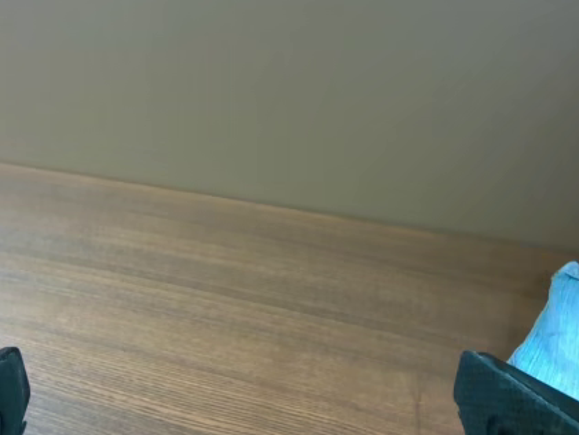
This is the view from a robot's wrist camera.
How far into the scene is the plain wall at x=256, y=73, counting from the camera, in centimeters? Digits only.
56.5
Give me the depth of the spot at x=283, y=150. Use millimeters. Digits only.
605
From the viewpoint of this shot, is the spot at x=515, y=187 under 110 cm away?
Yes
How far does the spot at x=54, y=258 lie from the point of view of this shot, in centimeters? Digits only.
45.5
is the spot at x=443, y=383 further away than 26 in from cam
No
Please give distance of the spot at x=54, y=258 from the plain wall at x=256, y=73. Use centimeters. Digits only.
32.6
